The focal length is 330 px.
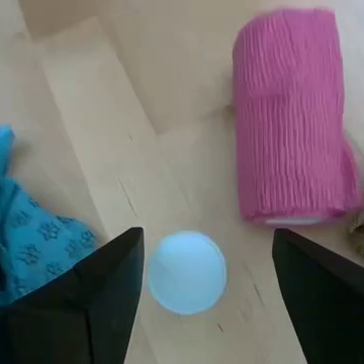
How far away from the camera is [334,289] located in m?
0.071

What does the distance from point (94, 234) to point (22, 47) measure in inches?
5.85

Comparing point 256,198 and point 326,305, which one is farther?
point 256,198

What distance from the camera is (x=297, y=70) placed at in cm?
15.4

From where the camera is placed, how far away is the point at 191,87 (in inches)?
8.07

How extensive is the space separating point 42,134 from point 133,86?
6.7 cm

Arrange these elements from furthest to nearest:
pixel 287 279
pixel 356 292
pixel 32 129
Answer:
pixel 32 129, pixel 287 279, pixel 356 292

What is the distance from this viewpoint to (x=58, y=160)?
20.1 centimetres

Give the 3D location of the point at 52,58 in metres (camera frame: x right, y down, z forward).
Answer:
(-0.090, -0.086, 0.224)

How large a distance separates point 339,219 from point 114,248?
133 millimetres

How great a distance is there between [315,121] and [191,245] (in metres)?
0.084

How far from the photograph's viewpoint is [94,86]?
214 mm

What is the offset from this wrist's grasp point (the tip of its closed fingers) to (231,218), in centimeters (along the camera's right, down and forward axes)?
(1.9, 0.0, 7.0)

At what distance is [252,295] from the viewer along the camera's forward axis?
0.553 ft

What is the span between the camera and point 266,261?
0.172m

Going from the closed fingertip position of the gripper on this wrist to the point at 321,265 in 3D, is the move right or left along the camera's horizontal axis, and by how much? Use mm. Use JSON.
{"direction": "right", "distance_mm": 25}

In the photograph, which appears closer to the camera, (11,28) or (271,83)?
(271,83)

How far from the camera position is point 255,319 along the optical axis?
0.166 m

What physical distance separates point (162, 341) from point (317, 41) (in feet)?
0.553

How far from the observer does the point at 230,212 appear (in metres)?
0.181

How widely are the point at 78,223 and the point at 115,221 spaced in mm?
22

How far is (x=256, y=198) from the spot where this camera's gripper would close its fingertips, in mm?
47

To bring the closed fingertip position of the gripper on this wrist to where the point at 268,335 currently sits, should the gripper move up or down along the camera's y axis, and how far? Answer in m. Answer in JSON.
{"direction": "down", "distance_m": 0.057}

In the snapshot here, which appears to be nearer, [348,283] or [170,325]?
[348,283]

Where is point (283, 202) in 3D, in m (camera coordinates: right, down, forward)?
(0.044, 0.009, 0.142)

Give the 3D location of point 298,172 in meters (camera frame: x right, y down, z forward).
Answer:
(0.051, -0.004, 0.144)

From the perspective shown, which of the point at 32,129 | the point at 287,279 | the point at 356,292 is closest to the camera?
the point at 356,292
